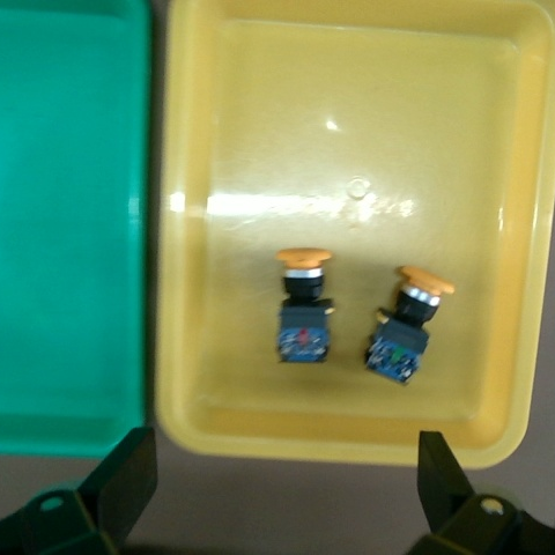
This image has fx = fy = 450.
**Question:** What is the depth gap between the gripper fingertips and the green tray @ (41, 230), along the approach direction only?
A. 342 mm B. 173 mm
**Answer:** B

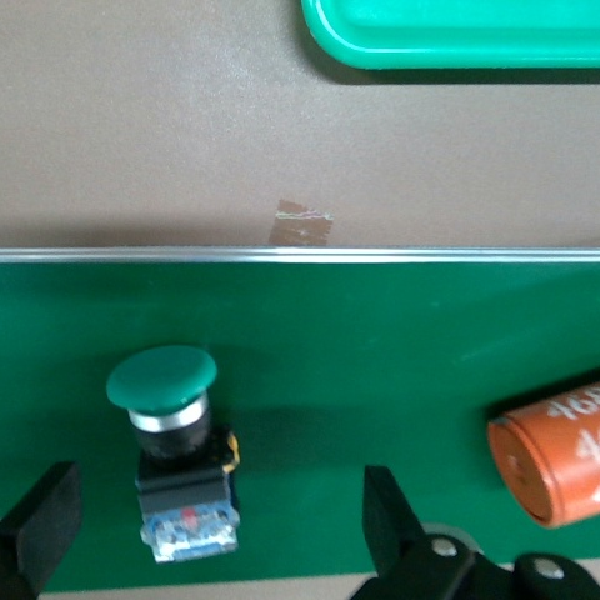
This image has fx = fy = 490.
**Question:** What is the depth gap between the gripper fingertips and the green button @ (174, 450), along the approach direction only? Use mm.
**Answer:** 8 mm

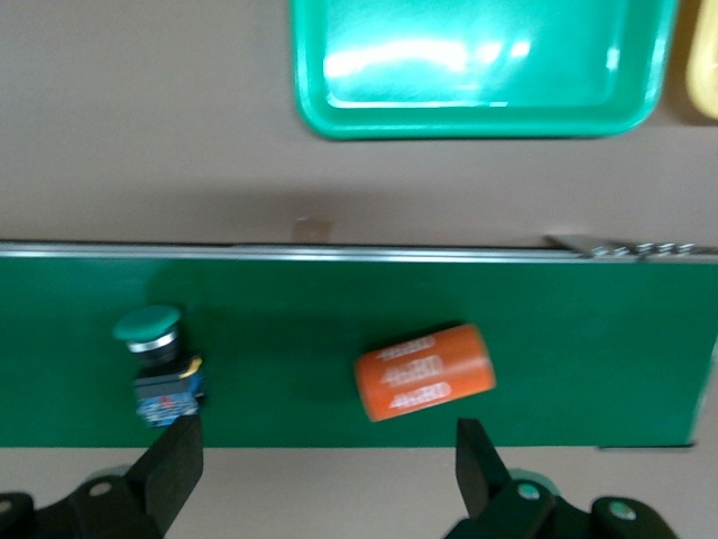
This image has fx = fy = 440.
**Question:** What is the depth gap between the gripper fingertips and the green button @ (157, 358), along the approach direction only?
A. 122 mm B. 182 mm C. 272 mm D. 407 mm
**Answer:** A

